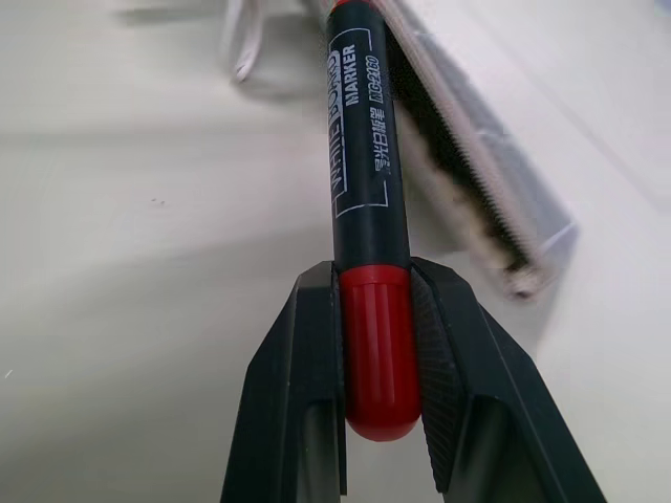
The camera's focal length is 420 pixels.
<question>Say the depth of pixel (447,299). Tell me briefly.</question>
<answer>The camera is separated from pixel (447,299) by 74 mm.</answer>
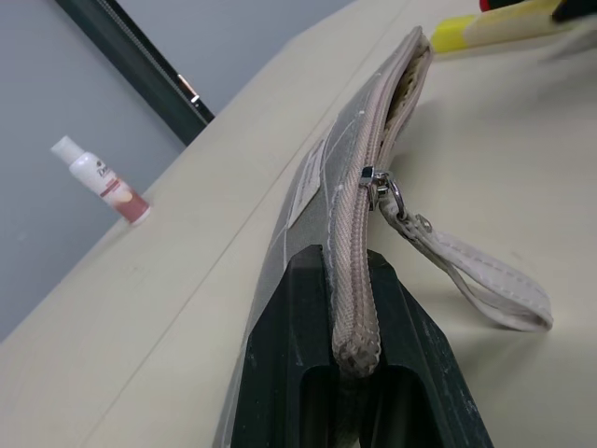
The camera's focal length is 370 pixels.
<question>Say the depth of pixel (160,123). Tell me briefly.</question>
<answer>The camera is separated from pixel (160,123) by 943 mm.</answer>
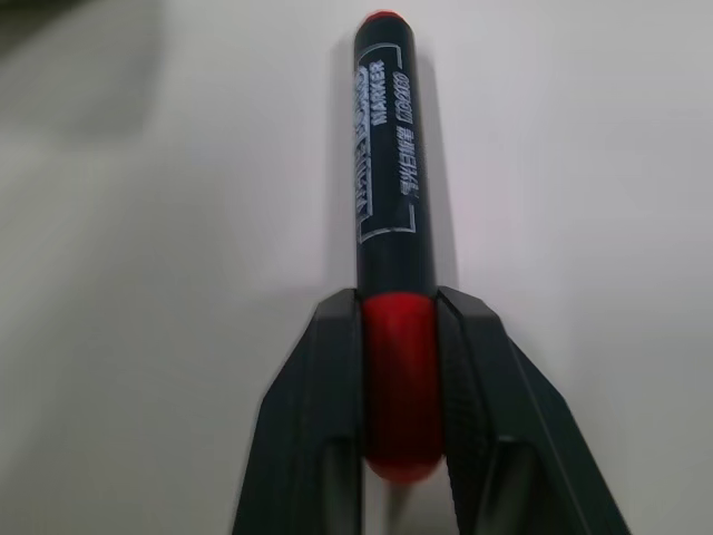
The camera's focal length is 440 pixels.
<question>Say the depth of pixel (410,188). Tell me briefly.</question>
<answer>The camera is separated from pixel (410,188) by 98 mm.</answer>
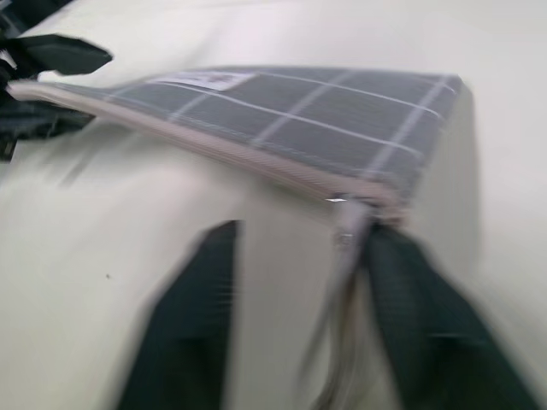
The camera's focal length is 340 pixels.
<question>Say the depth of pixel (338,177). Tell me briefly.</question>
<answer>The camera is separated from pixel (338,177) by 91 mm.</answer>
